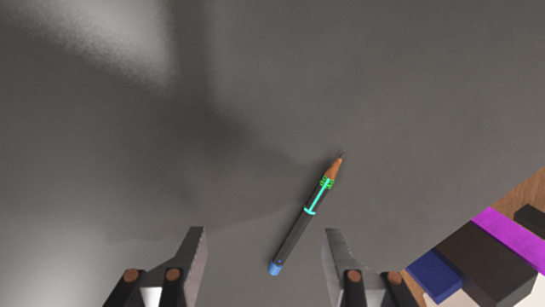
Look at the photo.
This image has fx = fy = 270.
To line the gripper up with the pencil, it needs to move 24 mm right.
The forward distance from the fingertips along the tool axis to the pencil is 32 mm.
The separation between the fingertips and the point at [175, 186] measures 50 mm.
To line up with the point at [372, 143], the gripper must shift right.
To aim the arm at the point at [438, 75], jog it 99 mm right and 65 mm up.
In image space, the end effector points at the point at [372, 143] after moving up.
